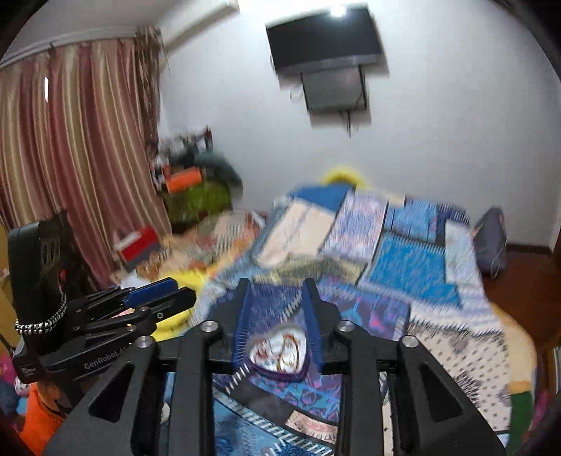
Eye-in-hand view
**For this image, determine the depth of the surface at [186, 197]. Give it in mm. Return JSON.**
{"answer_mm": 1562}

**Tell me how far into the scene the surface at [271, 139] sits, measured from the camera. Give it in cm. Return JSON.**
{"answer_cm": 151.8}

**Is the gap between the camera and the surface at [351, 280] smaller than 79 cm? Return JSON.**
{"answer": true}

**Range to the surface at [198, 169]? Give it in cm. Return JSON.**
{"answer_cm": 152.9}

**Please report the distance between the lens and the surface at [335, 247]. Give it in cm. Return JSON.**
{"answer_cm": 63.6}

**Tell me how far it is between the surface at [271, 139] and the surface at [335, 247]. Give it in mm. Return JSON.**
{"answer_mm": 1168}

